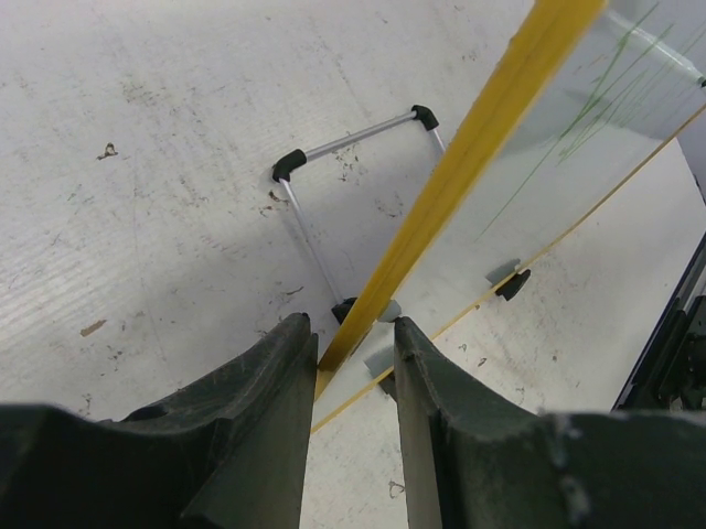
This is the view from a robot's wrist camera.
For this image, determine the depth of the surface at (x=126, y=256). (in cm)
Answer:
Approx. 25.0 cm.
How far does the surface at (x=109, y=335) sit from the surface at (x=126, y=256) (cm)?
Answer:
Approx. 4.1 cm.
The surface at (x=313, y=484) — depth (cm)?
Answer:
Approx. 28.8 cm.
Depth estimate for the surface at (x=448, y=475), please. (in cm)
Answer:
Approx. 4.7 cm.
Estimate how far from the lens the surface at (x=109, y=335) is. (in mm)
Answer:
Approx. 241 mm.
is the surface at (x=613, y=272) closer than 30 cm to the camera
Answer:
No.
